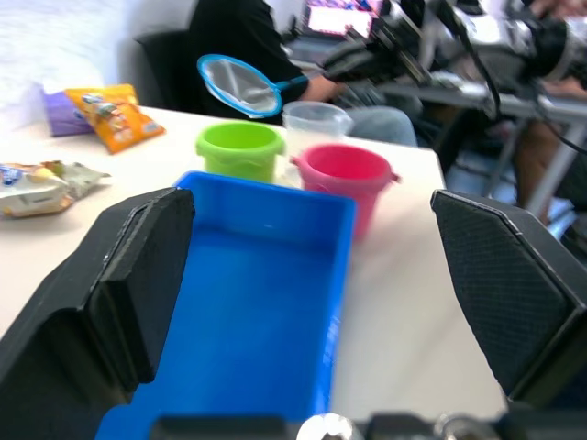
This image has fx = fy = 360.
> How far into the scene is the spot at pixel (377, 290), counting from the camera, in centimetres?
37.6 centimetres, roughly.
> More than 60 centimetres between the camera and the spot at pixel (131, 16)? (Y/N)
Y
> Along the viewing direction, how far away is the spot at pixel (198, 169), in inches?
It's roughly 23.0 inches from the lens.
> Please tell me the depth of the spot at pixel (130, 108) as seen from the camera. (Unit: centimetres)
That's 63.7 centimetres.
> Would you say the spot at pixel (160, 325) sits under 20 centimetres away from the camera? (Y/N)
Y
